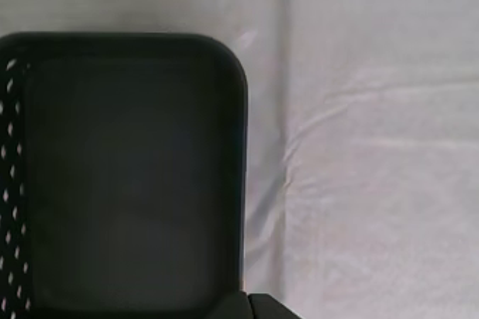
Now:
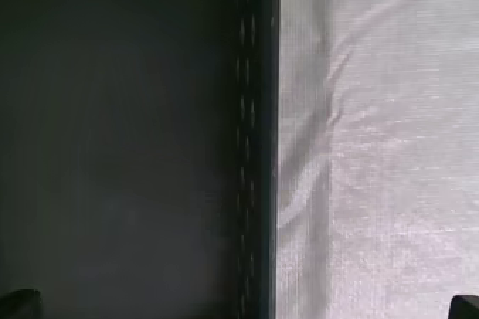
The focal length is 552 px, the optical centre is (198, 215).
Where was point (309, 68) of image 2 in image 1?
[273, 152]
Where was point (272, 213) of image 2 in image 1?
[241, 239]
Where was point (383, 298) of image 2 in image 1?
[320, 301]
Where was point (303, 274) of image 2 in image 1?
[268, 282]
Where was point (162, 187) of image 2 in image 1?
[179, 221]
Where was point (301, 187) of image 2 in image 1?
[267, 225]
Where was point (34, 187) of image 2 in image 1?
[99, 217]
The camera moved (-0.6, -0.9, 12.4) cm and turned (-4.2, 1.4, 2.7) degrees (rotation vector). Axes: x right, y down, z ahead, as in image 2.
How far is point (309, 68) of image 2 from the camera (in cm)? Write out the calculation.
Same point in image 1: (273, 152)
Lens distortion: small
Without the rotation = (273, 152) rotated by (4.2, -1.4, -2.7) degrees = (256, 108)
Shift in x = 256 - 309 = -53 px
Pixels from centre = 256 - 198 = 58 px
Depth = (focal length * move right - pixels from centre * move ahead) / shift = (552 * (-0.6) - 58 * 12.4) / (-53) = (-331.2 - 719.2) / (-53) = -1050.4 / (-53) = 19.8 cm
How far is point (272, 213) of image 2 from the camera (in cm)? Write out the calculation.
Same point in image 1: (241, 239)
Lens distortion: small
Without the rotation = (241, 239) rotated by (4.2, -1.4, -2.7) degrees = (228, 197)
Shift in x = 228 - 272 = -44 px
Pixels from centre = 228 - 198 = 30 px
Depth = (focal length * move right - pixels from centre * move ahead) / shift = (552 * (-0.6) - 30 * 12.4) / (-44) = (-331.2 - 372) / (-44) = -703.2 / (-44) = 16.0 cm
